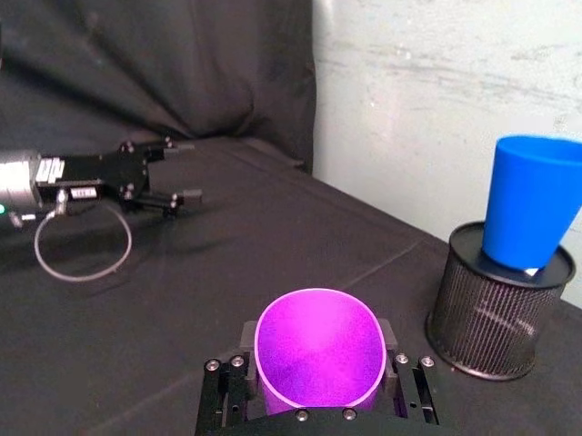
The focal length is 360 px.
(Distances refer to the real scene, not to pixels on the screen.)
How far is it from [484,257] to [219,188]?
1.419ft

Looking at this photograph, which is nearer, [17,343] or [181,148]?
[17,343]

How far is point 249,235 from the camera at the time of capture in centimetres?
47.2

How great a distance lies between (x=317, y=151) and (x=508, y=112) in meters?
0.55

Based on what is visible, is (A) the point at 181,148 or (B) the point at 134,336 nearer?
(B) the point at 134,336

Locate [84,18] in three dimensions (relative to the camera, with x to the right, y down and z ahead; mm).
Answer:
(-347, -337, 597)

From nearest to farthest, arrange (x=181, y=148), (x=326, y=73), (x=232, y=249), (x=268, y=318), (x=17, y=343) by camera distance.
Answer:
(x=268, y=318), (x=17, y=343), (x=181, y=148), (x=232, y=249), (x=326, y=73)

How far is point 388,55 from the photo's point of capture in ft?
2.49

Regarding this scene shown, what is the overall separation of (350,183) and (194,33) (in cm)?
52.8

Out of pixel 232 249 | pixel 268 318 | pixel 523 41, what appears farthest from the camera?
pixel 523 41

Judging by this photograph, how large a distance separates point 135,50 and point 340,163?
564 millimetres

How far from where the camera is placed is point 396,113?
0.78 m

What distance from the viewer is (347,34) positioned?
836 millimetres

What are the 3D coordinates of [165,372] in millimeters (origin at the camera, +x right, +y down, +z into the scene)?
(-102, 126, 289)

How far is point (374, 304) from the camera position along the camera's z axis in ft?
1.18

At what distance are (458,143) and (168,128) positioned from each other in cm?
59.4

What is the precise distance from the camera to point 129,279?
0.39 metres

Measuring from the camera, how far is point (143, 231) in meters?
0.48

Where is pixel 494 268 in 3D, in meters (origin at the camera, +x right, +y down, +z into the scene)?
(0.144, 0.035, 0.251)

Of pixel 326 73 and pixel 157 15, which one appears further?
pixel 326 73

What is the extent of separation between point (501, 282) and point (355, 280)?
17.1 centimetres

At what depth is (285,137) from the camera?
33.38 inches

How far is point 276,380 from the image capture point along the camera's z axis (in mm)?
167
